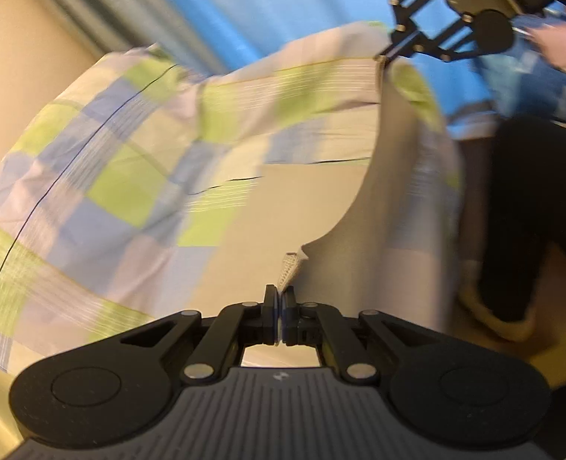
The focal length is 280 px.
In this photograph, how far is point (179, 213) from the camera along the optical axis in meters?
0.633

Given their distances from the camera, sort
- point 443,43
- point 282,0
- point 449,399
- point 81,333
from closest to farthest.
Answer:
1. point 449,399
2. point 443,43
3. point 81,333
4. point 282,0

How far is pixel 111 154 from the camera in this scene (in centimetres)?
50.9

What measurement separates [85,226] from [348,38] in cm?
64.3

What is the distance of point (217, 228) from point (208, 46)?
55.6 cm

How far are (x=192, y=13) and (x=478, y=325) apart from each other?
1093 millimetres

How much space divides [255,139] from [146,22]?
51.6 cm

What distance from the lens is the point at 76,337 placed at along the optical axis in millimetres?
373

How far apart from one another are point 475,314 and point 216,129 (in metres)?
0.805

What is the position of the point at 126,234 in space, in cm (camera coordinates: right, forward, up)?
(-32.2, 50.7, -1.0)

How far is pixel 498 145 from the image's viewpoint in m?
0.430

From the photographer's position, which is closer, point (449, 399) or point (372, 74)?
point (449, 399)

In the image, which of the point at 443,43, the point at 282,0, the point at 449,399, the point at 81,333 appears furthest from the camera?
the point at 282,0

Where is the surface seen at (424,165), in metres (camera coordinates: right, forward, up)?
(0.223, 0.390, 0.100)

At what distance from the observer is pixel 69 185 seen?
423 mm

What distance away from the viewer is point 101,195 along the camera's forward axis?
1.571 feet

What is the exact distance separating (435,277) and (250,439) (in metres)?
0.336

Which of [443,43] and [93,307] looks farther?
[93,307]

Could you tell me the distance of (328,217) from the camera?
41.0cm

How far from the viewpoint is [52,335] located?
1.100ft

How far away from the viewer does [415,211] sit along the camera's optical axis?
0.352m

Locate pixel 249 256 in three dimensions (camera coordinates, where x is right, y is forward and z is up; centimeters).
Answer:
(-5.4, 45.0, -4.2)

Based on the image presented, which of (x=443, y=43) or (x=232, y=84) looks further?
(x=232, y=84)
